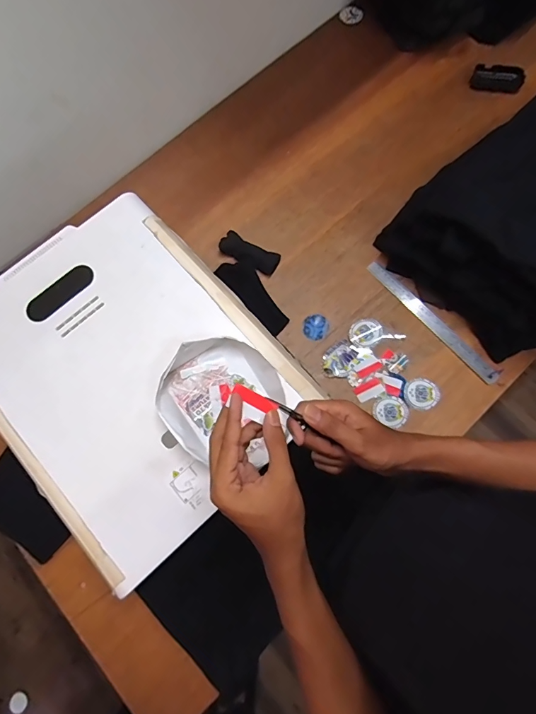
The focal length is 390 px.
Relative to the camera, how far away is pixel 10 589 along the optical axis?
150.2 cm

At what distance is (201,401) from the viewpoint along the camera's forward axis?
1.892 feet

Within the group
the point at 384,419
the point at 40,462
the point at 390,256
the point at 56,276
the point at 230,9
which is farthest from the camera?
the point at 230,9

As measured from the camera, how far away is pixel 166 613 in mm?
602

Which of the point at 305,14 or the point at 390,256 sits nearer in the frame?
the point at 390,256

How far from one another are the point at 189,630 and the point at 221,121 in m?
1.018

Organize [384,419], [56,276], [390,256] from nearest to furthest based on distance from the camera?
[56,276]
[384,419]
[390,256]

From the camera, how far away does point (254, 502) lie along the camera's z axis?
357mm

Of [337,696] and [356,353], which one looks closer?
[337,696]

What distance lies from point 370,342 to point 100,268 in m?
0.507

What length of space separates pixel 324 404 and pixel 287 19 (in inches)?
41.46

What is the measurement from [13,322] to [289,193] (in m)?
0.595

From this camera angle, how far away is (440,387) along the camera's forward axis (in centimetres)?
75.1

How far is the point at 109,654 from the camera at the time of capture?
650mm

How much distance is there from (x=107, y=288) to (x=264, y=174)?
463 mm

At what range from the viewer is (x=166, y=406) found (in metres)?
0.557

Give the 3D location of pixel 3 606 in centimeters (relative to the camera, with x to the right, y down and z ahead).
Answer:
(-97.9, 92.6, 146.0)

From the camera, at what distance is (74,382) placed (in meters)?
0.605

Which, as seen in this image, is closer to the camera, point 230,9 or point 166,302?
point 166,302

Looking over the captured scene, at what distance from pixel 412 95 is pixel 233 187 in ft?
1.497

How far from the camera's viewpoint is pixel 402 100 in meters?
0.888

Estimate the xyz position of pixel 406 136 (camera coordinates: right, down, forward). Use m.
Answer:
(0.319, -0.510, 0.910)

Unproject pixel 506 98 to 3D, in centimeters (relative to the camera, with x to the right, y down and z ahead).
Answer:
(55.9, -60.6, 92.4)
